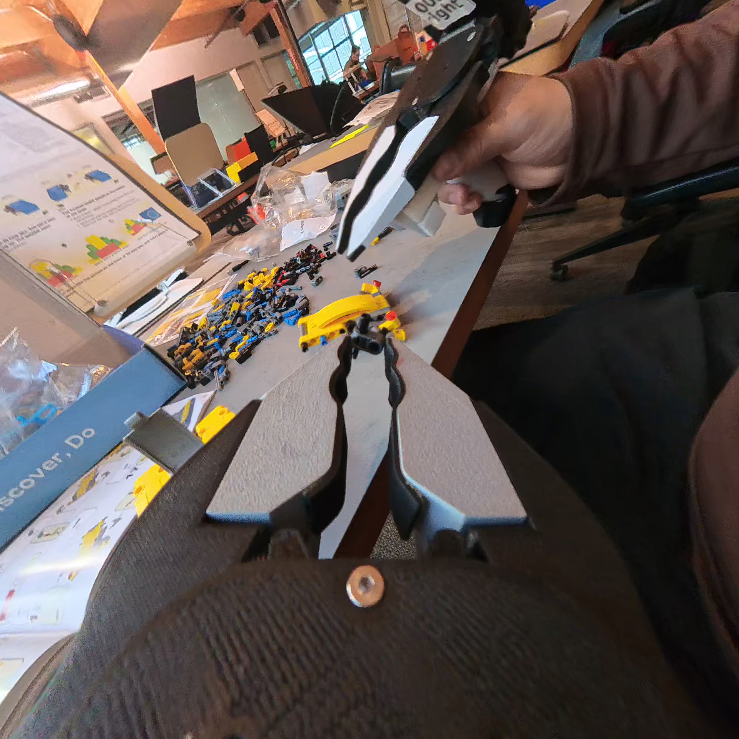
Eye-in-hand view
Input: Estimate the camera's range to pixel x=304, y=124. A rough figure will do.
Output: ~37 in
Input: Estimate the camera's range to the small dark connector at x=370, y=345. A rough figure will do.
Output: ~5 in
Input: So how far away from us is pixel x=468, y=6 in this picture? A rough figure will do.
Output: ~7 in
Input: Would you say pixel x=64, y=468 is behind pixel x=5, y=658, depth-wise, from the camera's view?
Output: Yes
